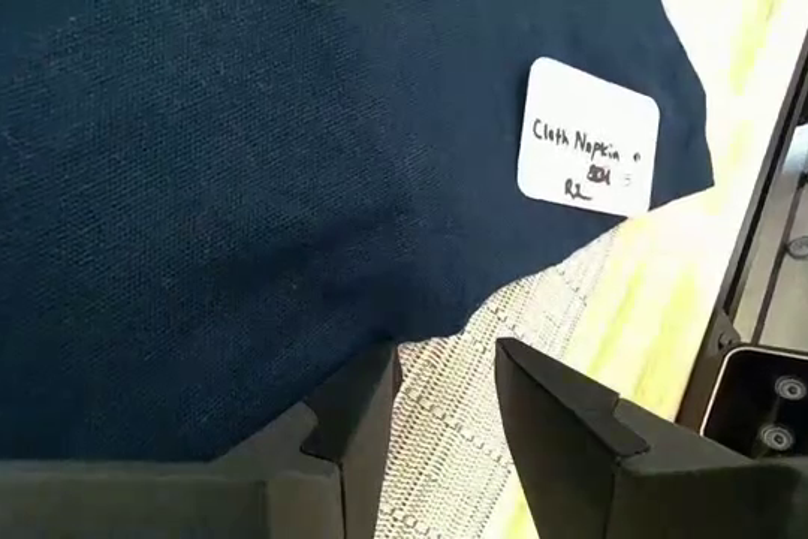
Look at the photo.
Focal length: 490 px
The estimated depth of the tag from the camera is 14.0 centimetres.
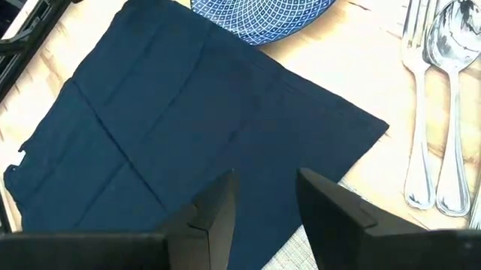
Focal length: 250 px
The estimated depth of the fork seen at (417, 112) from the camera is 21.5 centimetres.
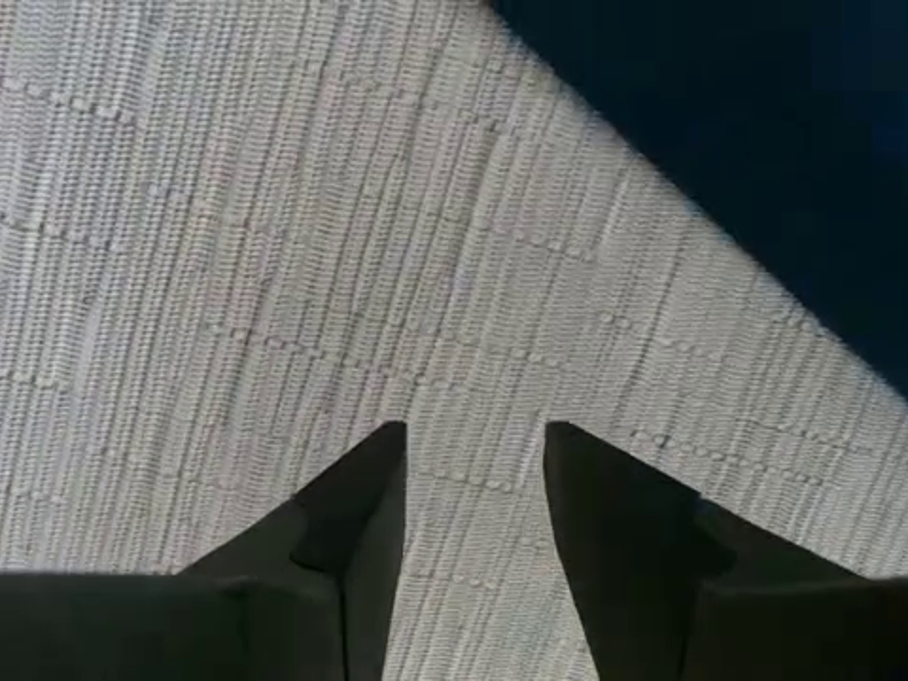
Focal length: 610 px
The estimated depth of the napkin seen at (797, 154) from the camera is 14.4 centimetres.
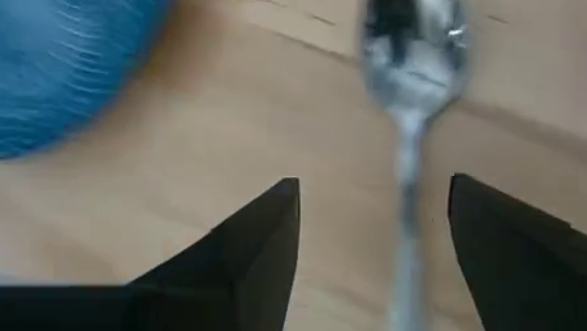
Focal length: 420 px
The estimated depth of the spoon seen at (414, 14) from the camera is 15.6 centimetres.
